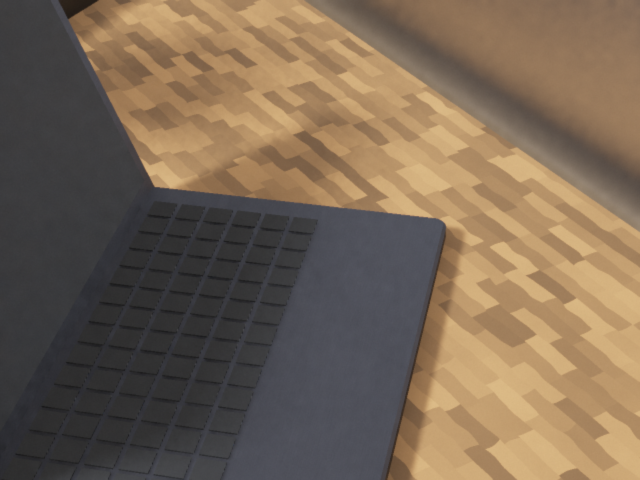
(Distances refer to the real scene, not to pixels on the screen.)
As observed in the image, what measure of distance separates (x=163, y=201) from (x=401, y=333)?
207 millimetres

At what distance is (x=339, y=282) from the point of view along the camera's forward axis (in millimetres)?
867

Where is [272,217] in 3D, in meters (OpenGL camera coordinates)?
(-0.031, 0.015, -0.923)

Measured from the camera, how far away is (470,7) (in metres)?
1.058

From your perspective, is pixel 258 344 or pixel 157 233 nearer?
pixel 258 344

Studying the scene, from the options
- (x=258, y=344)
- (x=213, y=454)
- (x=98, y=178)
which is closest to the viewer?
(x=213, y=454)

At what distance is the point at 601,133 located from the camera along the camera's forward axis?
3.195 feet

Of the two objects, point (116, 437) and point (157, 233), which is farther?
point (157, 233)

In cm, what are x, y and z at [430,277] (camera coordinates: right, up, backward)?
(6.8, -2.3, -87.0)

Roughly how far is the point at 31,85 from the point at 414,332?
27.0cm

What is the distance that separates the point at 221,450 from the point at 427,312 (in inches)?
6.88

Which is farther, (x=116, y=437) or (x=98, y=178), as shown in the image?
(x=98, y=178)

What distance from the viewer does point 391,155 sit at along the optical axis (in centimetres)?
100.8

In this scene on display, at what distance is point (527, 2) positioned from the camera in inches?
39.26

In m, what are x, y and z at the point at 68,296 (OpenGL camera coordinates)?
(-0.148, -0.033, -0.833)

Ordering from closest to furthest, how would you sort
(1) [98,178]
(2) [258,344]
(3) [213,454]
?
(3) [213,454]
(2) [258,344]
(1) [98,178]

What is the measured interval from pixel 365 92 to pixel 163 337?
0.335 meters

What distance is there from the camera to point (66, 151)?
0.863m

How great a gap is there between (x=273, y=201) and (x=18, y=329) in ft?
0.729

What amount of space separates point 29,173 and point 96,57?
12.98 inches

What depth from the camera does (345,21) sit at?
1.222 m

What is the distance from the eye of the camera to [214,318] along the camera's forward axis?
0.839 m

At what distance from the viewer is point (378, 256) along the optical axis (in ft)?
2.915
